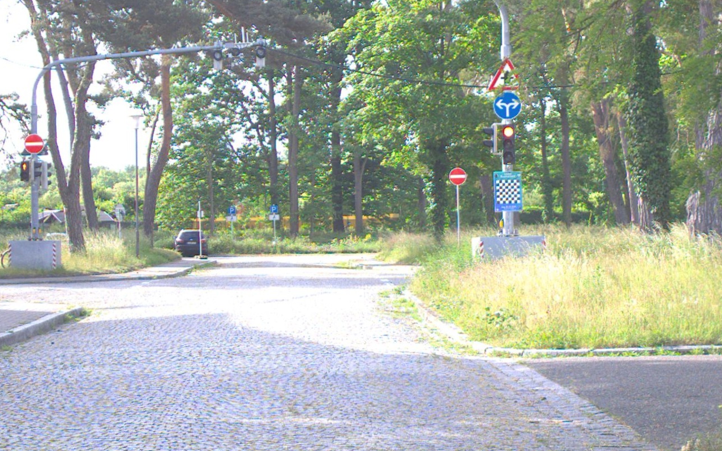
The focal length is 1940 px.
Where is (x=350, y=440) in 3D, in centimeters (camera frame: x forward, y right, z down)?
(1350, -7, 149)

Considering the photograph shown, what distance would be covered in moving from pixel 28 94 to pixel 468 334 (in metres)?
37.5

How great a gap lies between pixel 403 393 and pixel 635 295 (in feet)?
21.9

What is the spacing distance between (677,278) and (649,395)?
898cm

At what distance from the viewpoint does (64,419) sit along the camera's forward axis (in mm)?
15103

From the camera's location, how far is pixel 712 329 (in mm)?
22734

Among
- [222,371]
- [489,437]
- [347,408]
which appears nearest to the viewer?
[489,437]

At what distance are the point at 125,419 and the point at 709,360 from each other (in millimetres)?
8751

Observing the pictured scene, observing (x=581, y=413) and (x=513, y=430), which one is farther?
(x=581, y=413)

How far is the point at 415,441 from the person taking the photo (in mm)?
13538

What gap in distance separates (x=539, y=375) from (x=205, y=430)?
656 centimetres

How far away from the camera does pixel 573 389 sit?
1833cm

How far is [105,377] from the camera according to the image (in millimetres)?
19383

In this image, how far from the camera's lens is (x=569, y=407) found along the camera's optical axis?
16.8 metres

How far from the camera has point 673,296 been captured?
2362 centimetres

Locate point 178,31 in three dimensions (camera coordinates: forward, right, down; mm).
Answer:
(63617, -5990, -6332)

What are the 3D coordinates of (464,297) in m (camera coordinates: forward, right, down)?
(30.81, 1.65, 1.14)

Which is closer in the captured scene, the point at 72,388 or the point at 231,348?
the point at 72,388

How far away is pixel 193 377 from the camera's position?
19.0 m

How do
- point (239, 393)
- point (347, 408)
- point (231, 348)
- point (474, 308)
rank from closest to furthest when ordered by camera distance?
point (347, 408) → point (239, 393) → point (231, 348) → point (474, 308)

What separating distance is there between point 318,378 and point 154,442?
5467 mm

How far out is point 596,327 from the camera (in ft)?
76.5
